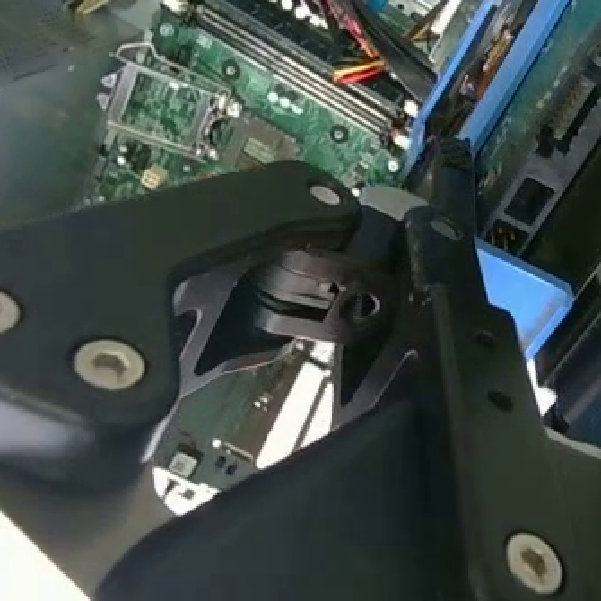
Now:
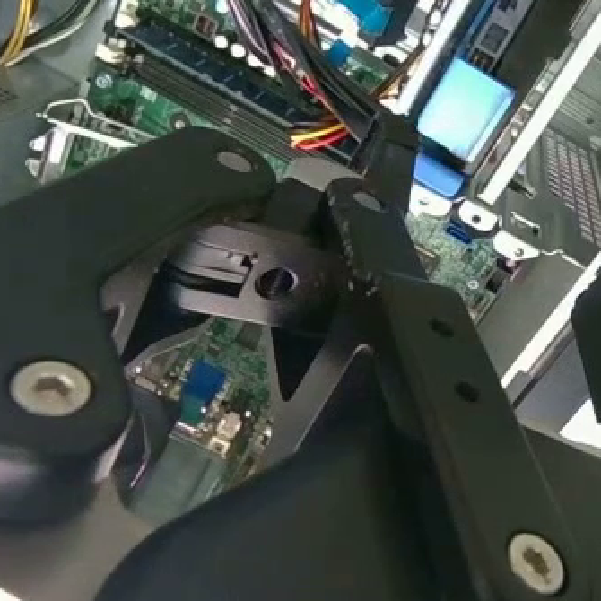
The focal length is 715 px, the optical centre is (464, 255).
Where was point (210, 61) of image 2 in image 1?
[263, 12]
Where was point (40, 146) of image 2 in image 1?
[110, 82]
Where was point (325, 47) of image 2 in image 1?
out of view
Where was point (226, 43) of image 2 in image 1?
out of view
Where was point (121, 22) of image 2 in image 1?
out of view
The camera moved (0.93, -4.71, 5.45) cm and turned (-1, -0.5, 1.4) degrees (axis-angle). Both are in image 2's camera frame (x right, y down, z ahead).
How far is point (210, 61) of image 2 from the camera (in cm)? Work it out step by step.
In image 1: (263, 12)
Lens distortion: small
With the camera's turn undone = (263, 12) rotated by (1, 0.5, -1.4) degrees = (262, 4)
Parallax in y = 4 - 61 = -57 px
Pixels from centre = 4 - 255 = -251 px
Depth = (focal length * move down - pixels from centre * move ahead) / parallax = (715 * (-4.71) - (-251) * 5.45) / (-57) = (-3367.65 - (-1367.95)) / (-57) = -1999.7 / (-57) = 35.1 cm
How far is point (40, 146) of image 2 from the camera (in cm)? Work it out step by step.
In image 1: (110, 82)
Lens distortion: small
With the camera's turn undone = (110, 82) rotated by (1, 0.5, -1.4) degrees = (112, 78)
Parallax in x = 112 - 40 = 72 px
Pixels from centre = 112 - 464 = -352 px
Depth = (focal length * move right - pixels from centre * move ahead) / parallax = (715 * 0.93 - (-352) * 5.45) / 72 = (664.95 - (-1918.4)) / 72 = 2583.35 / 72 = 35.9 cm
